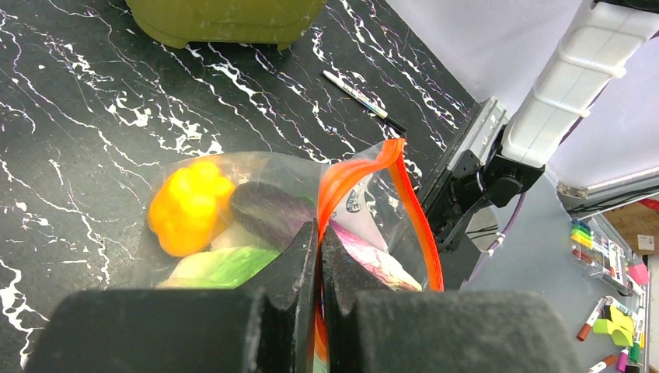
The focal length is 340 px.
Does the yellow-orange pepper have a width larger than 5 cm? yes
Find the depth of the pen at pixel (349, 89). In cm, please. About 52.1 cm from the camera.
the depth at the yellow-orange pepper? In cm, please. It's roughly 28.1 cm from the lens.
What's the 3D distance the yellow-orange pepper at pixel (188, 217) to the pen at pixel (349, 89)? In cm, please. Best guess: 33.5 cm.
